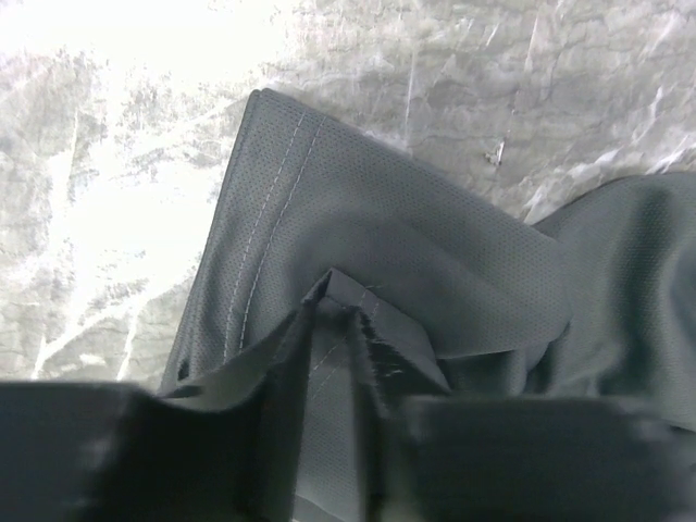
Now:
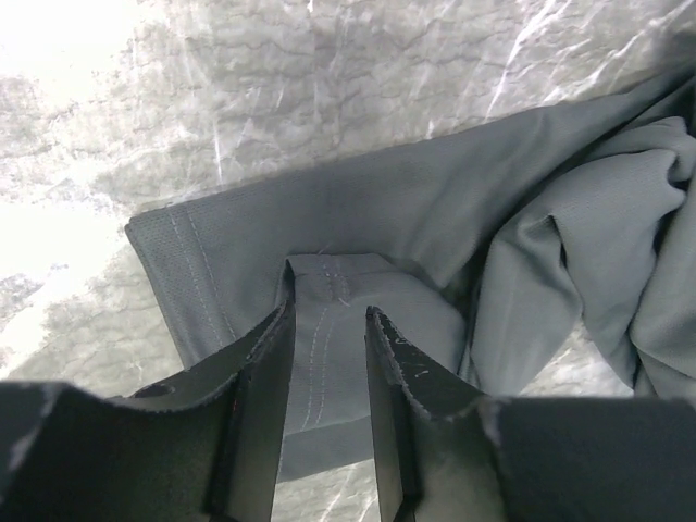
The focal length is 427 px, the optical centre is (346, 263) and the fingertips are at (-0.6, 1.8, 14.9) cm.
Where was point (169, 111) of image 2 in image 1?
[370, 34]
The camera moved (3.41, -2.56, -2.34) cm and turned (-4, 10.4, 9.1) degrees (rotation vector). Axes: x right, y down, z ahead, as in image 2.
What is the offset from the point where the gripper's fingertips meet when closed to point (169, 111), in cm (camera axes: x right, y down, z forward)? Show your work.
In image 1: (370, 34)
Lens distortion: small
Corrected for the turn = (370, 34) rotated by (4, -10.4, -9.1) degrees = (251, -4)
Disparity in y = -4 - 111 = -115 px
Pixels from centre = -4 - 263 = -267 px
Depth = (focal length * move down - pixels from centre * move ahead) / disparity = (427 * (-2.56) - (-267) * (-2.34)) / (-115) = (-1093.12 - 624.78) / (-115) = -1717.9 / (-115) = 14.9 cm
Right of the camera = (x - centre x) * depth / focal length = (169 - 346) * 14.9 / 427 = -6.2 cm
Down from the camera = (y - centre y) * depth / focal length = (111 - 263) * 14.9 / 427 = -5.3 cm
Offset = (right, down, depth) - fingertips = (-6.2, -5.3, 14.9) - (-0.6, 1.8, 14.9) = (-5.6, -7.1, 0.0) cm
Between the fingers? no
